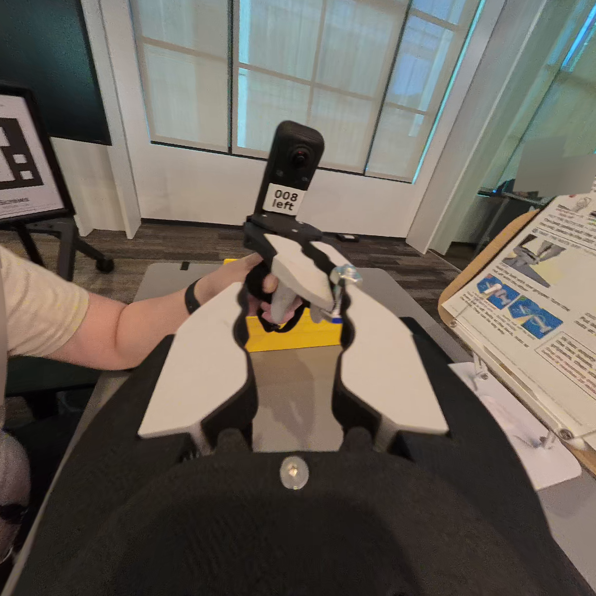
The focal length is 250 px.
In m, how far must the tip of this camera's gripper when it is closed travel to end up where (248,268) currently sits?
0.12

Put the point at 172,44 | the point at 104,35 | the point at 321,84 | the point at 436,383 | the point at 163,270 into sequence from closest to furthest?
1. the point at 436,383
2. the point at 163,270
3. the point at 104,35
4. the point at 172,44
5. the point at 321,84

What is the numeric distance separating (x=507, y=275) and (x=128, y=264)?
90.62 inches

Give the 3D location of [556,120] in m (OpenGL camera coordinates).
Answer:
(3.347, 2.296, -3.242)

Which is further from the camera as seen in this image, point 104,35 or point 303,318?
point 104,35

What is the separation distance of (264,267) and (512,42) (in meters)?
3.69

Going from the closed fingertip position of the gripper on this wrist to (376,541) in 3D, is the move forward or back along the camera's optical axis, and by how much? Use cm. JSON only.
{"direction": "back", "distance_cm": 10.4}

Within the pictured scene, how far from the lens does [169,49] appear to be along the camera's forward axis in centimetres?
202.0

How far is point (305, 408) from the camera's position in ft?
1.37

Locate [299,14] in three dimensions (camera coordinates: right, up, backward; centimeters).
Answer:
(0.9, 237.8, -209.7)

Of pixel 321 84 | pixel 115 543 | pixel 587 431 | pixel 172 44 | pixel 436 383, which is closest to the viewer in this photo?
pixel 115 543

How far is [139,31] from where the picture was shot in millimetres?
1928

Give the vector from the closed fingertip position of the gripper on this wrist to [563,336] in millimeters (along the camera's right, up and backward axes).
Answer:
(351, -57, -183)

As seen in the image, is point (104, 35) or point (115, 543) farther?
point (104, 35)

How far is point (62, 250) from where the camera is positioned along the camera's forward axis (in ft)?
4.14

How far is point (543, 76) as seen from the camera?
2883mm

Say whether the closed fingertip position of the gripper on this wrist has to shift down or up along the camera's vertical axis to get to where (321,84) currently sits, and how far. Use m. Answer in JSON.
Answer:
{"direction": "up", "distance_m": 2.044}

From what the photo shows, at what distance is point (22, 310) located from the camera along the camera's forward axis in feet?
0.94

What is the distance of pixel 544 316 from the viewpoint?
0.35 metres

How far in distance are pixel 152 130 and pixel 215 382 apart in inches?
117.47

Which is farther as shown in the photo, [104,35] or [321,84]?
[321,84]

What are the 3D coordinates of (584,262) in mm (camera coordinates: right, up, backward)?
(380, 47, -331)

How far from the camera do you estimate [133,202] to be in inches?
93.83

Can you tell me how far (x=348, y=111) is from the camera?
101.91 inches

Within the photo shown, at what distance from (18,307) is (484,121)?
362.7 centimetres

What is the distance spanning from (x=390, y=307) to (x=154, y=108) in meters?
2.72

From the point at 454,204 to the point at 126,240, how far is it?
369.6cm
